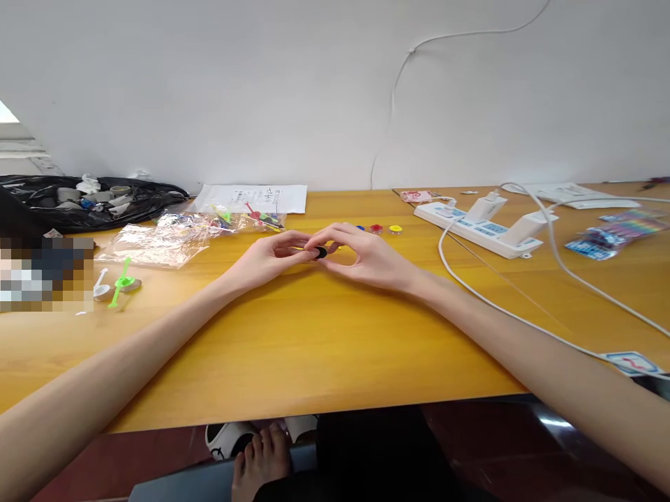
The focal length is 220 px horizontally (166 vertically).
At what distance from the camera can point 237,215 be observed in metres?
0.431

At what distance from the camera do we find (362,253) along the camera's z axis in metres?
0.263

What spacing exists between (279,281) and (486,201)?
16.12 inches

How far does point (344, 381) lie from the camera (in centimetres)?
21.2

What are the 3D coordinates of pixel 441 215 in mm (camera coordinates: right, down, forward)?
(213, -99, 487)

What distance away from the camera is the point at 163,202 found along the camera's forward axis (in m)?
0.429

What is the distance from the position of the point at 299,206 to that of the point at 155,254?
1.025 ft

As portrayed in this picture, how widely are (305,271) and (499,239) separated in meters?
0.339

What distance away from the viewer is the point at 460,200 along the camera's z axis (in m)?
0.665

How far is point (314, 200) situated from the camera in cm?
58.5

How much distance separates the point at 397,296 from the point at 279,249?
0.182 meters

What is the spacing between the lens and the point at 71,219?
1.172 ft

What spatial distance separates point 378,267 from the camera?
268 millimetres

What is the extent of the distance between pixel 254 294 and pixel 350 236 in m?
0.163

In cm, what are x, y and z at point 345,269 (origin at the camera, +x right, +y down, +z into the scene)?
(1.2, 3.1, 28.6)

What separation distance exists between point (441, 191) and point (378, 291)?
21.55 inches

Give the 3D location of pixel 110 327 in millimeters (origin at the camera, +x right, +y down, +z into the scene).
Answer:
(-261, 120, 225)

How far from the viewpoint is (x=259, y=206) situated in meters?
0.494
